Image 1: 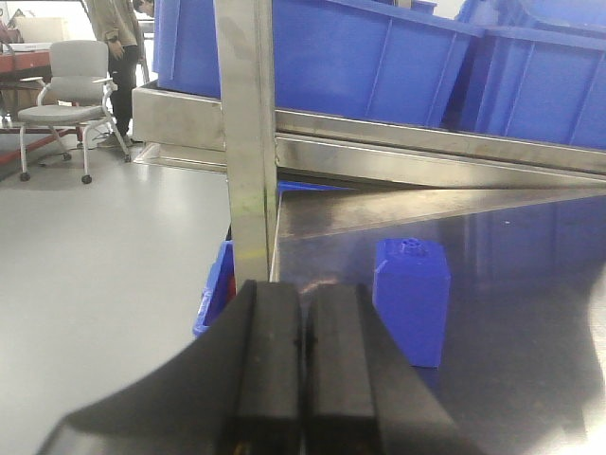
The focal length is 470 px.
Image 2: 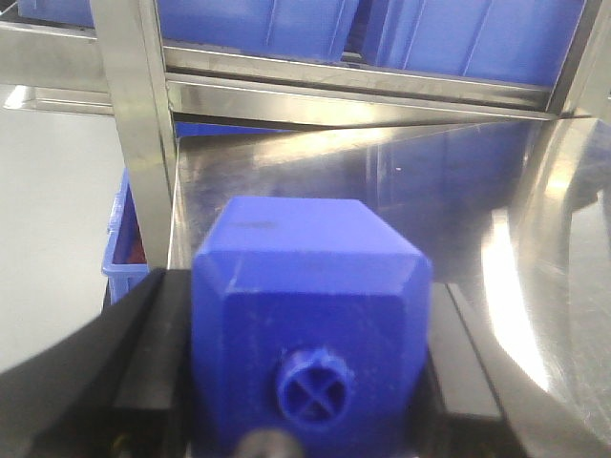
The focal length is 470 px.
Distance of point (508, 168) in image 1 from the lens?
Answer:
About 64.1 cm.
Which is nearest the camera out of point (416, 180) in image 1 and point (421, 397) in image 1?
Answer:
Point (421, 397) in image 1, it seems.
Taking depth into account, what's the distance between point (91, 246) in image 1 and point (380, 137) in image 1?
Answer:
Straight line: 183.8 cm.
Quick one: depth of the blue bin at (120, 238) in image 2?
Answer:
Looks like 88.8 cm.
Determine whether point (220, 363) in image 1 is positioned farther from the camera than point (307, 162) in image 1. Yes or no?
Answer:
no
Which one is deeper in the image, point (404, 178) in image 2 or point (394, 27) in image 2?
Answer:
My answer is point (394, 27) in image 2.
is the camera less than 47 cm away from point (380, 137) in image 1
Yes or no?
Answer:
no
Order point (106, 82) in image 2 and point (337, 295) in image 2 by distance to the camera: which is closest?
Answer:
Point (337, 295) in image 2, I think.
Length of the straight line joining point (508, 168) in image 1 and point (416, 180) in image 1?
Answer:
My estimate is 12.7 cm.
